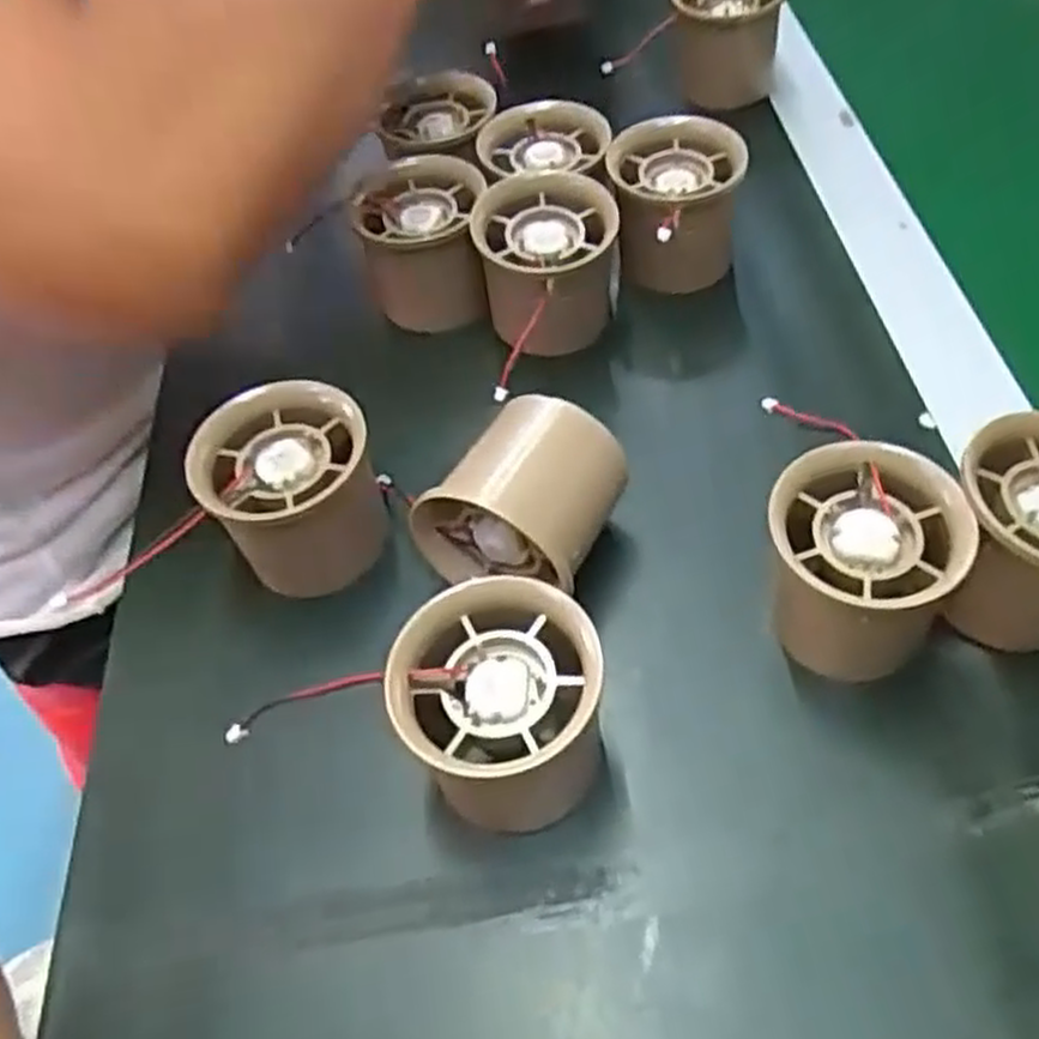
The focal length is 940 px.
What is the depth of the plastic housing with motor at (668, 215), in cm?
39.3
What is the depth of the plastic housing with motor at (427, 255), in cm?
39.7
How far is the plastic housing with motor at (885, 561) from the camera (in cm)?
28.2
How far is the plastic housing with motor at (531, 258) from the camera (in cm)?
37.5
